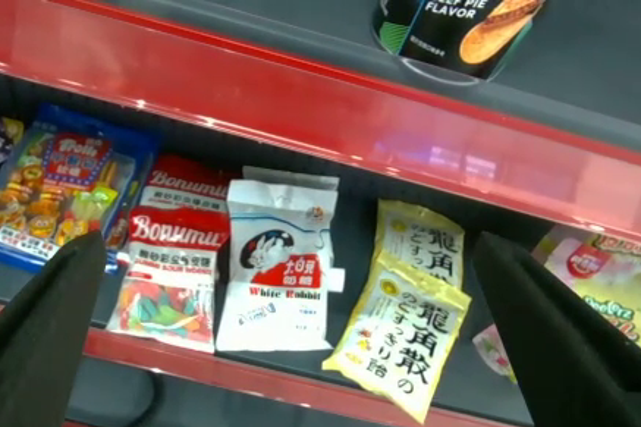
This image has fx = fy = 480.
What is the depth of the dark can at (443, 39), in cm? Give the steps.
Physical size ≈ 6.0 cm
Opposite edges: (379, 39), (521, 39)
Size in pixels = 521 - 379 = 142 px
Distance = focal length * physical size / size in pixels = 480 * 6.0 / 142 = 20.3 cm
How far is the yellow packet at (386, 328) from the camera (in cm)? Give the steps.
Physical size ≈ 12.7 cm
Opposite edges: (354, 312), (445, 359)
Size in pixels = sqrt((445 - 354)^2 + (359 - 312)^2) = 102 px
Distance = focal length * physical size / size in pixels = 480 * 12.7 / 102 = 59.8 cm
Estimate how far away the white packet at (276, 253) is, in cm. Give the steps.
Physical size ≈ 21.4 cm
Opposite edges: (272, 349), (280, 185)
Size in pixels = sqrt((280 - 272)^2 + (349 - 185)^2) = 164 px
Distance = focal length * physical size / size in pixels = 480 * 21.4 / 164 = 62.6 cm
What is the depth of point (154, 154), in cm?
68.1
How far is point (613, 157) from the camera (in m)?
0.225
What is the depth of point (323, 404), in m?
0.603
